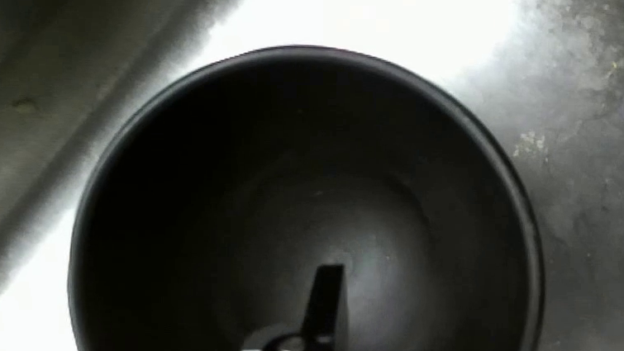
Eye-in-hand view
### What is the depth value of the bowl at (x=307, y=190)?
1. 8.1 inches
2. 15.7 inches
1. 8.1 inches

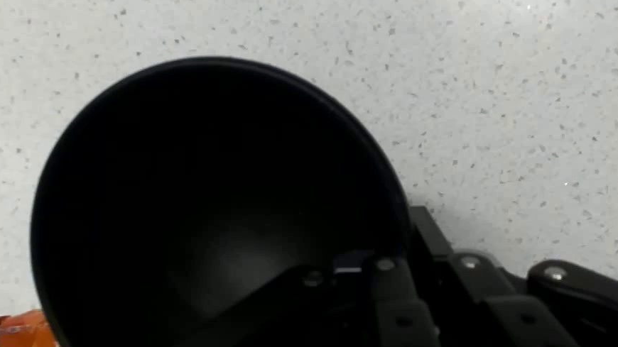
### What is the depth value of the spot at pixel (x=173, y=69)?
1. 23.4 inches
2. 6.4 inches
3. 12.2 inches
2. 6.4 inches

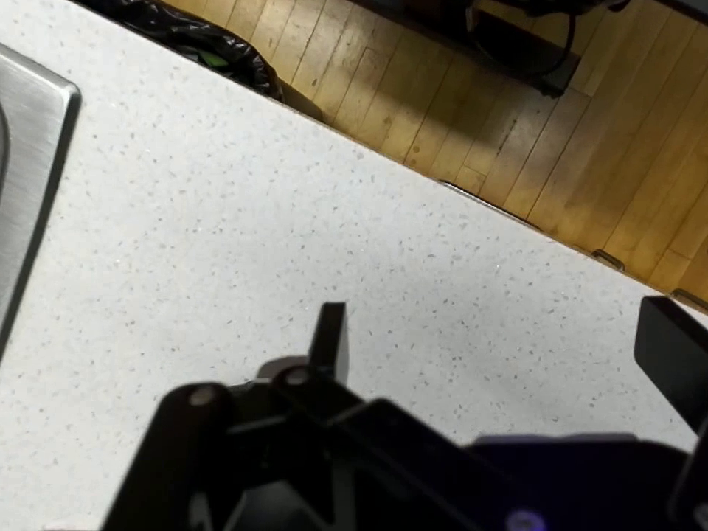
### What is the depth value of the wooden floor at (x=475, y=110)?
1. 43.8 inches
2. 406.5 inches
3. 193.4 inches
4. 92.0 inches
1. 43.8 inches

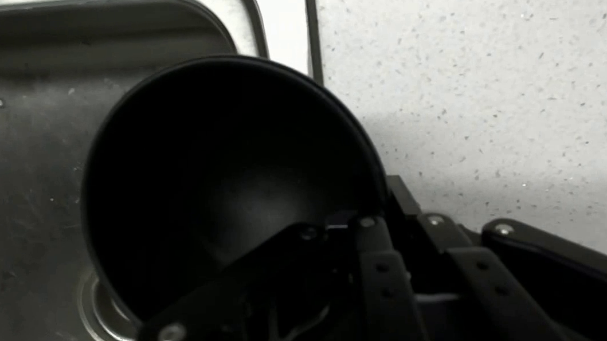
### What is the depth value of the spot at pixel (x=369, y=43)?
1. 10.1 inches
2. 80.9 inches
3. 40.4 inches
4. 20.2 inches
1. 10.1 inches

